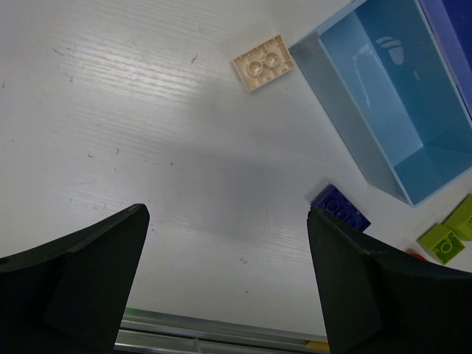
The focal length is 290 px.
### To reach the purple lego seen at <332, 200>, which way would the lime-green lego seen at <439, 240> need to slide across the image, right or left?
Left.

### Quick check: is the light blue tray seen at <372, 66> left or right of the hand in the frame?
Right.

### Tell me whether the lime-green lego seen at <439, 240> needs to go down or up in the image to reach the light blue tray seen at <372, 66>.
Up.

